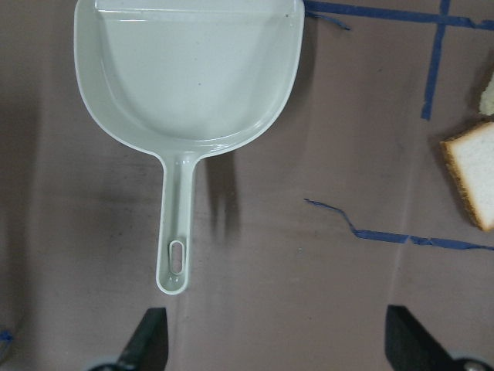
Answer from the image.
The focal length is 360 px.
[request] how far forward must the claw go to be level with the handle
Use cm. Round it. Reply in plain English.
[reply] Approx. 18 centimetres.
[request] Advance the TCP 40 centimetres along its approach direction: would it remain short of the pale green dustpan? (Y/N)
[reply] N
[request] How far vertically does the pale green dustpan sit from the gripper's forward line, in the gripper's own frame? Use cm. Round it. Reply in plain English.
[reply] A correction of 15 centimetres up.
